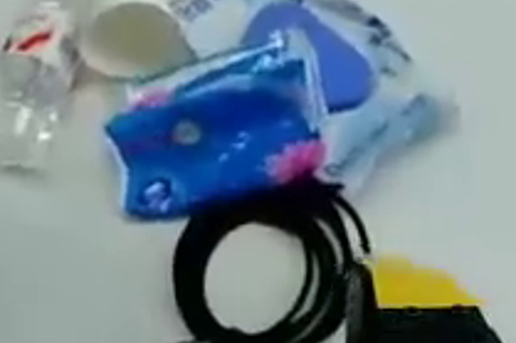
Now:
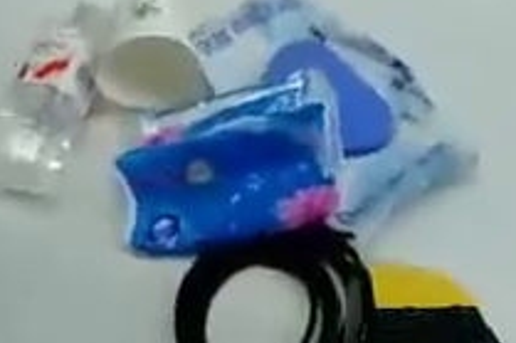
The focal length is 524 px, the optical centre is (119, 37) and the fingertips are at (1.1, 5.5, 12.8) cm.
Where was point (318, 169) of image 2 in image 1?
[303, 124]
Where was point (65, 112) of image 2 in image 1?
[50, 84]
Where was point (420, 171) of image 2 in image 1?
[404, 122]
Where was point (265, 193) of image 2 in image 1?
[252, 151]
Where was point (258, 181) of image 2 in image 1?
[245, 139]
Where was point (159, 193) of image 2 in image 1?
[148, 157]
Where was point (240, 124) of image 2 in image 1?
[225, 84]
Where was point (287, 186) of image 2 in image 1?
[275, 142]
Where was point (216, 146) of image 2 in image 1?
[201, 107]
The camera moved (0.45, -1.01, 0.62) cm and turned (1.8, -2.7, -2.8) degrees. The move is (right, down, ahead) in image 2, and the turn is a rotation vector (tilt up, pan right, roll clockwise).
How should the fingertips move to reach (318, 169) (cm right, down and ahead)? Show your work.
Same point in image 1: (303, 124)
Lens distortion: too large to triangulate
Estimated depth ≈ 27.9 cm
Right of the camera ≈ 11.4 cm
Down from the camera ≈ 7.6 cm
From the fingertips = (right, down, depth) − fingertips = (11.4, 7.6, 27.9) − (1.1, 5.5, 12.8) = (10.3, 2.1, 15.1) cm
Would the fingertips close on that exact spot? no
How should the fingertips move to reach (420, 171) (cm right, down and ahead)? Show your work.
Same point in image 1: (404, 122)
Lens distortion: too large to triangulate
Estimated depth ≈ 26.3 cm
Right of the camera ≈ 17.7 cm
Down from the camera ≈ 7.9 cm
From the fingertips = (right, down, depth) − fingertips = (17.7, 7.9, 26.3) − (1.1, 5.5, 12.8) = (16.6, 2.4, 13.5) cm
Would the fingertips close on that exact spot? no
